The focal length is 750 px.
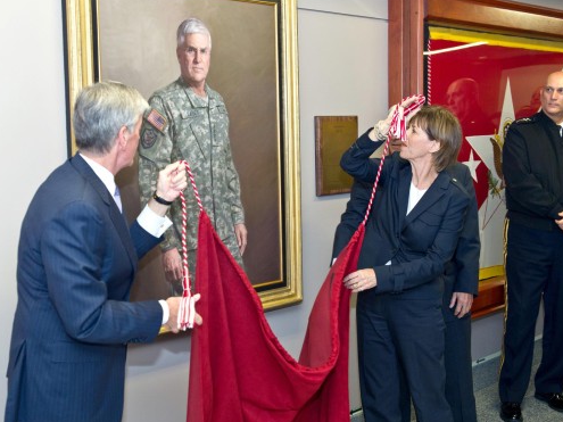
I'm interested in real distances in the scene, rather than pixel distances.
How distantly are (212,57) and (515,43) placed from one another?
7.95 feet

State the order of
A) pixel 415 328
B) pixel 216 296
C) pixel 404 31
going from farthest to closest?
1. pixel 404 31
2. pixel 415 328
3. pixel 216 296

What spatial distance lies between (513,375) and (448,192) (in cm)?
159

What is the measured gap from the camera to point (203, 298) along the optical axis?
2.34 m

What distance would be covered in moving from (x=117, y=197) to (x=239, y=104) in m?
1.01

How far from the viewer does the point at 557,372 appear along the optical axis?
428cm

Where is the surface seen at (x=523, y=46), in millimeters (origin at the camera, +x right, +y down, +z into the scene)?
(1517, -1033, 4670)

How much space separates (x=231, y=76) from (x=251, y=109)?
17cm

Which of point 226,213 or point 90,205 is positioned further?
point 226,213

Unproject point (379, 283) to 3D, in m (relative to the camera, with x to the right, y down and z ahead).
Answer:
(0.37, 0.28, 2.83)

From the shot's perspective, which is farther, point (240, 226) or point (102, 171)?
point (240, 226)

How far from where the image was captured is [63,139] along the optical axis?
257 centimetres

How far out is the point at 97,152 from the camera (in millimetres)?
2072

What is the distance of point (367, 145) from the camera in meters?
2.97

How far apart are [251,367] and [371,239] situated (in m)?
0.82

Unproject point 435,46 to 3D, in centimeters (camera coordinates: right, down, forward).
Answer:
(82, -88, 398)

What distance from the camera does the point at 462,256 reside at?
325 cm

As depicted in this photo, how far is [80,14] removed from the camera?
8.18 ft

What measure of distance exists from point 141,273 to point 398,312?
101cm

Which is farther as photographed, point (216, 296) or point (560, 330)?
point (560, 330)

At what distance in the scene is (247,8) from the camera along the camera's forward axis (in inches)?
120

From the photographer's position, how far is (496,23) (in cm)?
426

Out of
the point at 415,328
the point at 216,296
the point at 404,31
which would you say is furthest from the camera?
the point at 404,31
